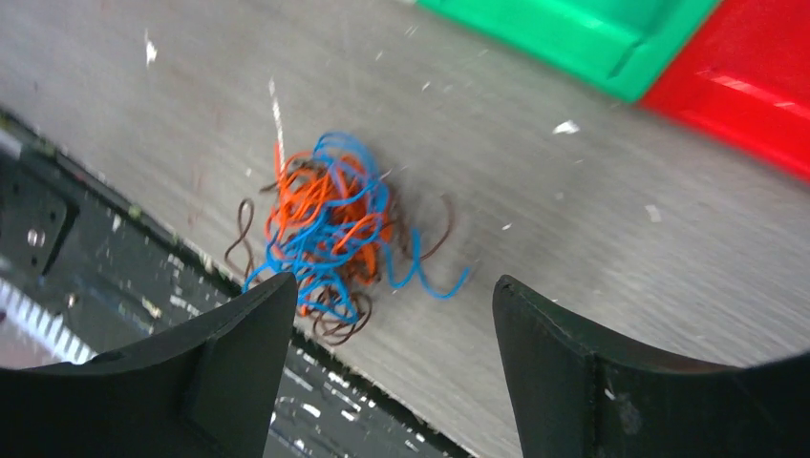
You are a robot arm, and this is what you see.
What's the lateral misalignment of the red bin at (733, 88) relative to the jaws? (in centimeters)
14.0 cm to the right
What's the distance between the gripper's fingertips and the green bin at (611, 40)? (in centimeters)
14.3 cm
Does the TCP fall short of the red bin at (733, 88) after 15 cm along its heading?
no
